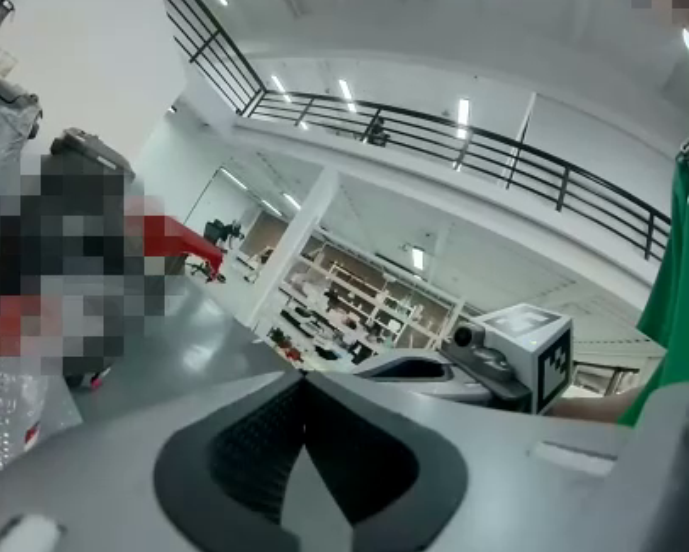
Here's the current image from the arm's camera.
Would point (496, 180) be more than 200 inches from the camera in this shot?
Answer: Nope
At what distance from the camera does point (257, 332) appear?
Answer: Maybe 348.3 centimetres.
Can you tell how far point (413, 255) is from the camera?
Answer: It's roughly 467.8 centimetres from the lens.
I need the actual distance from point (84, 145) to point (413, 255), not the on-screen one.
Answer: Best guess: 467.9 centimetres.
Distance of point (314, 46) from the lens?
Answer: 411.5 centimetres from the camera.
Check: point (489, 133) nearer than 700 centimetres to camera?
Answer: Yep
